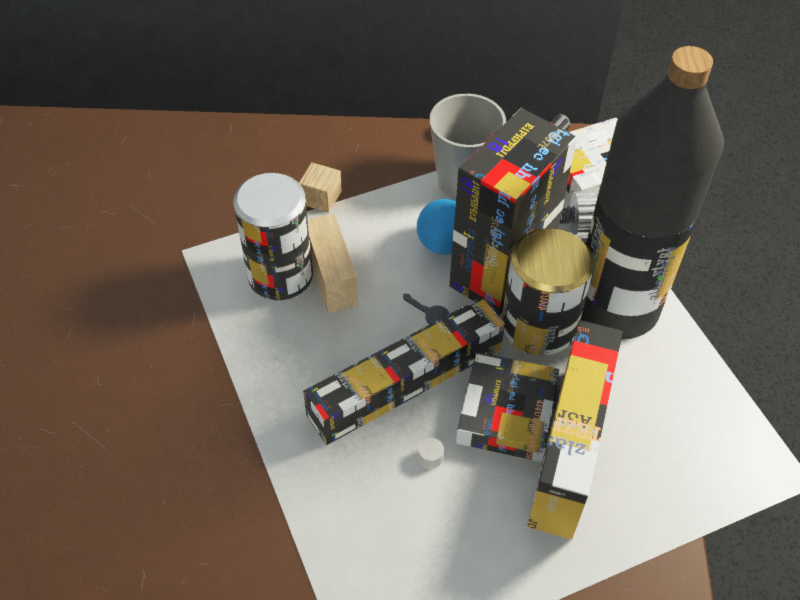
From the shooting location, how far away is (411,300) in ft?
3.265

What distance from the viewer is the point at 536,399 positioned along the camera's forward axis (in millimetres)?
901

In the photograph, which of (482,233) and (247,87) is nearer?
(482,233)

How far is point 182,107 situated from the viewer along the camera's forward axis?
151.3cm

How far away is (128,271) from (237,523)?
307 millimetres

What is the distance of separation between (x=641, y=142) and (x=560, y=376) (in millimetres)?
257

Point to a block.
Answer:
[332,264]

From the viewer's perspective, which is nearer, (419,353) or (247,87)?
(419,353)

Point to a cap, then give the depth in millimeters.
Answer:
[430,453], 880 millimeters

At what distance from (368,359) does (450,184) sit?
0.251 meters

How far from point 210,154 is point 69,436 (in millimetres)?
367

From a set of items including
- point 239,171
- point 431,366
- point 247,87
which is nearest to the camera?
point 431,366

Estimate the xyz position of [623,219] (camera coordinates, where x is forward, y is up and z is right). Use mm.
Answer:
(846, 68, 190)

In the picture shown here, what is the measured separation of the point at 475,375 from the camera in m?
0.916

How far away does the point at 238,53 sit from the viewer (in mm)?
1425

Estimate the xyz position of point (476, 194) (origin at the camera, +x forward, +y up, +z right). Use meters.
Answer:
(0.879, 0.093, 0.067)

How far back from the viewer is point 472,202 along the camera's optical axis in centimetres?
89.0

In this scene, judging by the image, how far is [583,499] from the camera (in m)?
0.787

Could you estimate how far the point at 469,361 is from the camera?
943 millimetres
